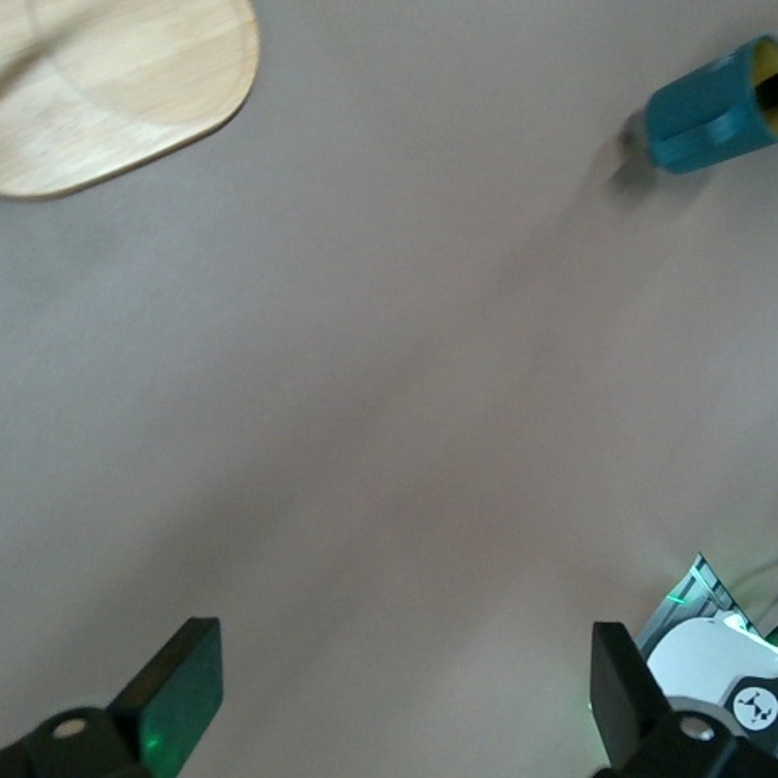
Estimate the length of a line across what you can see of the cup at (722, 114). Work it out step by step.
Actual size ≈ 7.5 cm
Edges: (706, 65), (736, 156)
Size in pixels = √((736 - 706)² + (156 - 65)²) = 96 px
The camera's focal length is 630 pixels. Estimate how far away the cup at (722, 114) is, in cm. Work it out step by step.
Distance from the camera = focal length · actual size / size in pixels = 630 · 7.5 / 96 = 49.2 cm
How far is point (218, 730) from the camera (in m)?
0.437
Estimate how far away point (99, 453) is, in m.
0.394
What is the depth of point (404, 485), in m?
0.493
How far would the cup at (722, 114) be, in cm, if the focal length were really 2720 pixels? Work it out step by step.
Distance from the camera = focal length · actual size / size in pixels = 2720 · 7.5 / 96 = 212.5 cm
